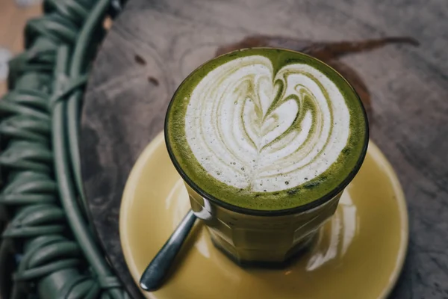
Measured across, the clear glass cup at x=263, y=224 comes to 9.8 cm.
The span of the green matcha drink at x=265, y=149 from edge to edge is 8.8 cm.
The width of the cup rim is 8.2 cm.
